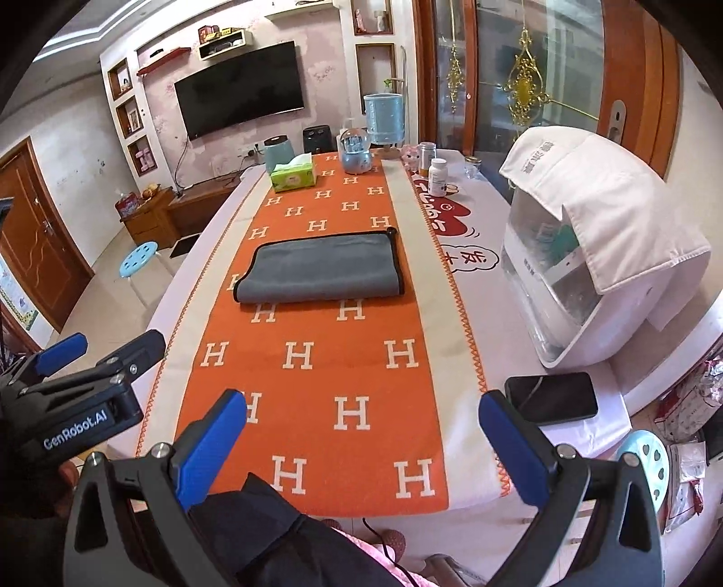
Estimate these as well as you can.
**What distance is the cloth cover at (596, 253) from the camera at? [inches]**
7.1 inches or so.

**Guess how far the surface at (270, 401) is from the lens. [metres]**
Around 0.349 metres.

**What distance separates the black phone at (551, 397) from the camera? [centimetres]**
The depth is 30.4 centimetres.

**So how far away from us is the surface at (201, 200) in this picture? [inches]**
77.0 inches from the camera.

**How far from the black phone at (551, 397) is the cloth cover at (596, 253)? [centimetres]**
I get 21.7 centimetres.

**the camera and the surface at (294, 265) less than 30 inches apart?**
yes

